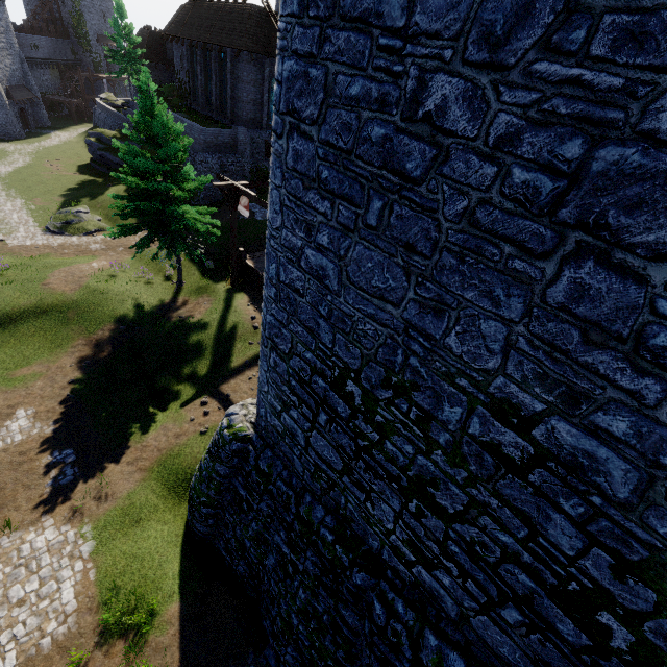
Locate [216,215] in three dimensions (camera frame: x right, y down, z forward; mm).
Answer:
(-10234, -10325, 29109)

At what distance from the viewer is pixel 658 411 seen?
2.39 m

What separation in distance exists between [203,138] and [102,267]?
15795 mm

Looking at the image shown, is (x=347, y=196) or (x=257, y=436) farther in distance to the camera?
(x=257, y=436)

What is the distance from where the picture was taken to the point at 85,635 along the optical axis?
8570mm

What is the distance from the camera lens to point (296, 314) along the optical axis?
212 inches

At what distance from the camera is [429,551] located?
188 inches

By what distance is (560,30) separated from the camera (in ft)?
7.05

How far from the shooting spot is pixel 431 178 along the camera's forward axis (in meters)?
3.06

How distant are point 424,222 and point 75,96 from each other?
7716 centimetres

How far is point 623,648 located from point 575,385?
2.67 m

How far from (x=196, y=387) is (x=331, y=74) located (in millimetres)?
15079

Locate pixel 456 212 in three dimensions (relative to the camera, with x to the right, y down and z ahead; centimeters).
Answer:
(111, -109, 299)

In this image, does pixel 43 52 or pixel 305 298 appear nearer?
pixel 305 298

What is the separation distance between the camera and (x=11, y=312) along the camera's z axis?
1767 cm

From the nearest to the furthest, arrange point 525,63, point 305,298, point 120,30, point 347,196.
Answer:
point 525,63 < point 347,196 < point 305,298 < point 120,30

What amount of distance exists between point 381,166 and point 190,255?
952 inches

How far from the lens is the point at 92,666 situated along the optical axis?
8156 mm

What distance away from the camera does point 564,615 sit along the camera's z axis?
3.49 meters

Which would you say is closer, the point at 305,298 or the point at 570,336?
the point at 570,336

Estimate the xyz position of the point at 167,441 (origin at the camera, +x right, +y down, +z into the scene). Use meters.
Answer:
(-6.64, 4.31, 13.32)

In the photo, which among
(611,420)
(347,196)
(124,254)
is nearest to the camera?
(611,420)

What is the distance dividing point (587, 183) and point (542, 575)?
3.83 m
